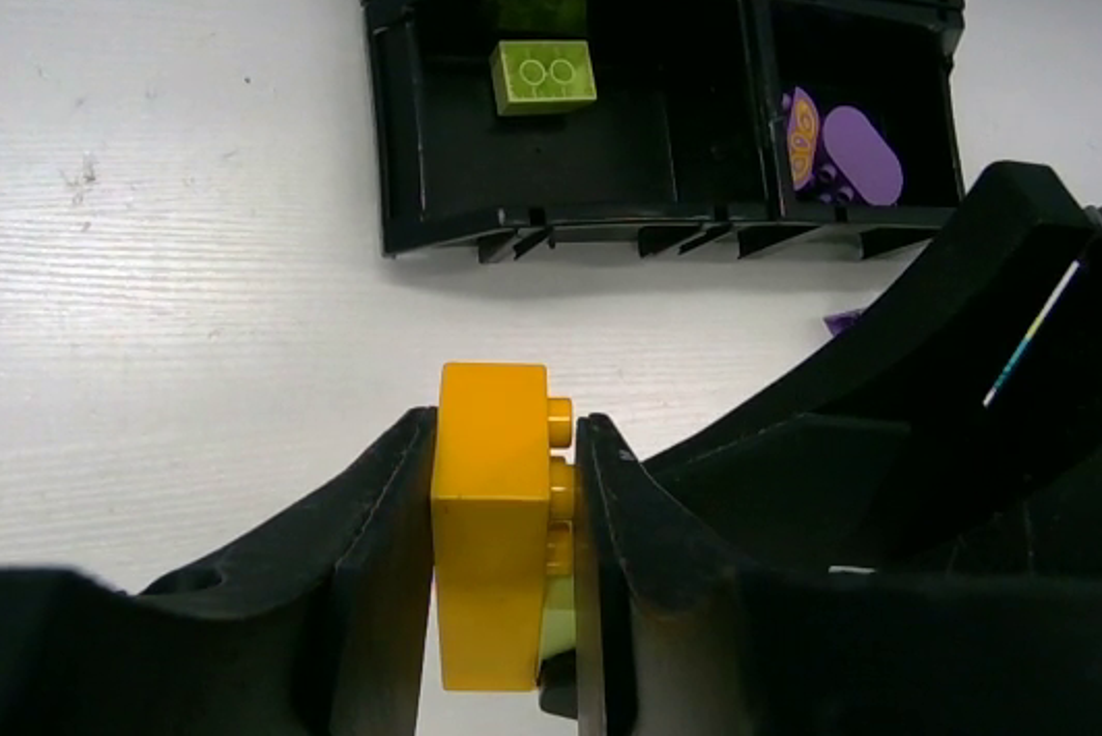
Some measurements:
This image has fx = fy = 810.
the green brick @ (541, 77) grip opening (millimeters): 36
